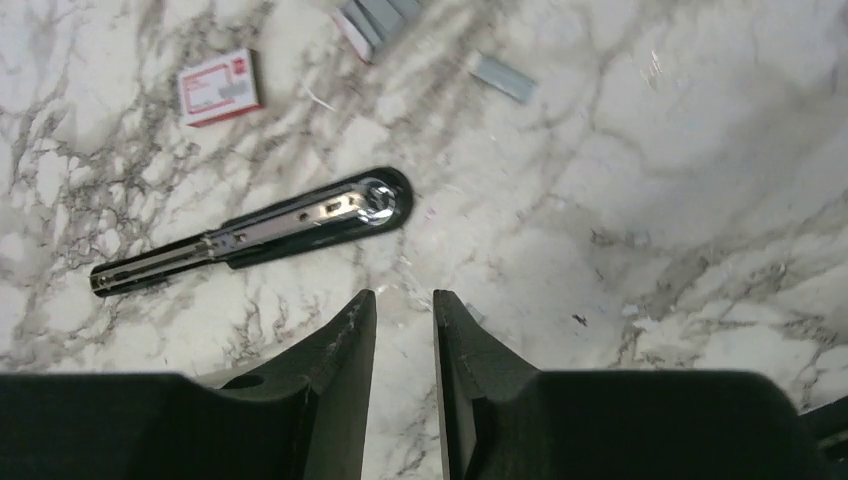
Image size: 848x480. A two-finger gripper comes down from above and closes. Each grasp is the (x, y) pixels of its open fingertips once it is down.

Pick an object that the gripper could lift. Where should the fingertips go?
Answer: [[218, 48], [231, 133]]

